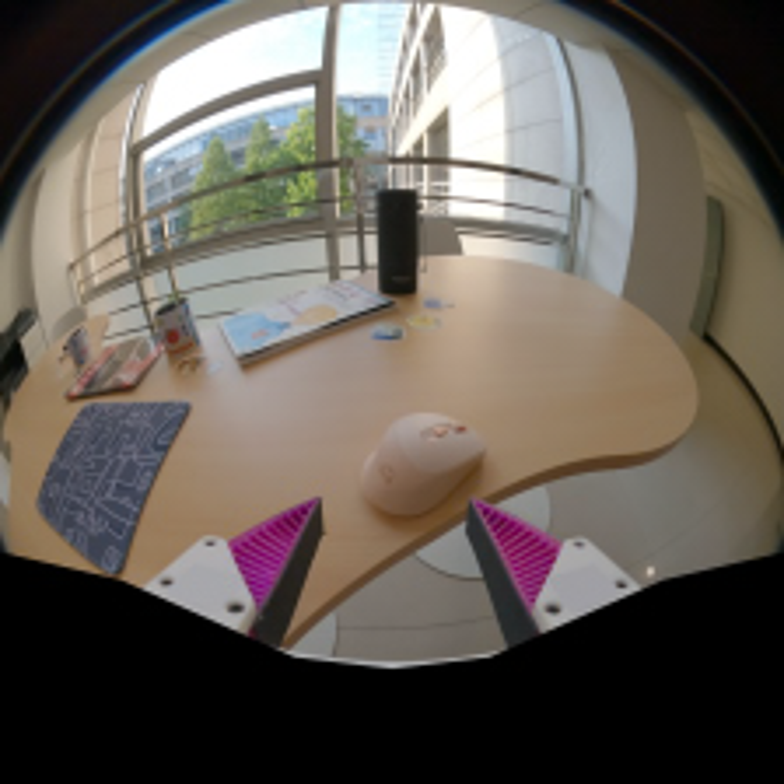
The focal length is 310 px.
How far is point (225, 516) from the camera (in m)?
0.218
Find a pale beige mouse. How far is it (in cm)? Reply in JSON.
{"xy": [421, 460], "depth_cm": 22.0}
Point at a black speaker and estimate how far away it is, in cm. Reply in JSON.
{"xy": [397, 211], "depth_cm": 49.6}
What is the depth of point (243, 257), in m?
1.628
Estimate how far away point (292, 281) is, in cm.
175.8
